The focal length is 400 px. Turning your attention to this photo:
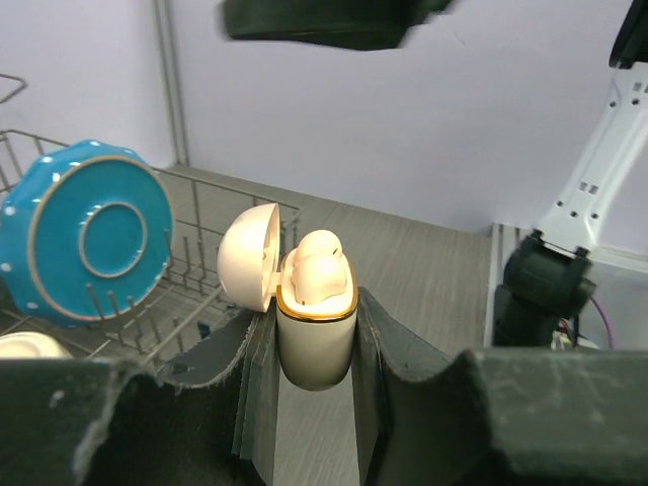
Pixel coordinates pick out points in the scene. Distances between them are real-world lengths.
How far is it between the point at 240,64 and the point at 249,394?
83.4cm

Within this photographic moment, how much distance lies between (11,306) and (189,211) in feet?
1.10

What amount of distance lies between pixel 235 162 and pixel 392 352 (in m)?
0.88

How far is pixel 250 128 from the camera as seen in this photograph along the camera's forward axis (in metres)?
0.85

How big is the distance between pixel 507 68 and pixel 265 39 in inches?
23.31

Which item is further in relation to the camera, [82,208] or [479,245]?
[479,245]

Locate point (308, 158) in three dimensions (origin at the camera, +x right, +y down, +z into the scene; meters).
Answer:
(-0.035, -0.182, 0.836)

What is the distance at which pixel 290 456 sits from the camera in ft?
1.21

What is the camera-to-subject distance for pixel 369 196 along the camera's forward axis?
0.82m

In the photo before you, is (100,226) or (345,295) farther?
(100,226)

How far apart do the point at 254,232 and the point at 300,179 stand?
0.78m

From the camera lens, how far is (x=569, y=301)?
41.3 centimetres

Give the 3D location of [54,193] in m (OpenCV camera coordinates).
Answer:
(-0.234, -0.045, 0.341)

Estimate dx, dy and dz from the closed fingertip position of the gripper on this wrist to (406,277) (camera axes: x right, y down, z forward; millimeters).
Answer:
(129, 32, 463)

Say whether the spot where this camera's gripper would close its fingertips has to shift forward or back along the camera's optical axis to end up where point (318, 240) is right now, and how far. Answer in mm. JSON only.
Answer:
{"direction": "back", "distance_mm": 26}

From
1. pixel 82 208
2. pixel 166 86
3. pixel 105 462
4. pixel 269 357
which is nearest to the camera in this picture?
pixel 105 462

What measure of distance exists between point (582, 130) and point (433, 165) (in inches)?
9.49

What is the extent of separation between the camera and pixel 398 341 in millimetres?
89

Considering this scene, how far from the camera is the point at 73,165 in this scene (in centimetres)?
35.2

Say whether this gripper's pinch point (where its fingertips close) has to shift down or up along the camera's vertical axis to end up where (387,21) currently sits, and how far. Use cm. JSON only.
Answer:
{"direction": "up", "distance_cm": 11.2}

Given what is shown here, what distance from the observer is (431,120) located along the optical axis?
0.71m

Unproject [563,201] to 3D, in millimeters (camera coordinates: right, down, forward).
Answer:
(251, -46, 415)

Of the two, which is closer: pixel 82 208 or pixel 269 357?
pixel 269 357

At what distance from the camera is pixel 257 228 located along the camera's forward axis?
0.333 ft

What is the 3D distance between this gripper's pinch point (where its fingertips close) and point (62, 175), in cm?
30.8

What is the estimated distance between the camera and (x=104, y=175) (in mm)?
382

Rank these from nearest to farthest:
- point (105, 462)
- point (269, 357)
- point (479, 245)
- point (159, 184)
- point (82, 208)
1. point (105, 462)
2. point (269, 357)
3. point (82, 208)
4. point (159, 184)
5. point (479, 245)
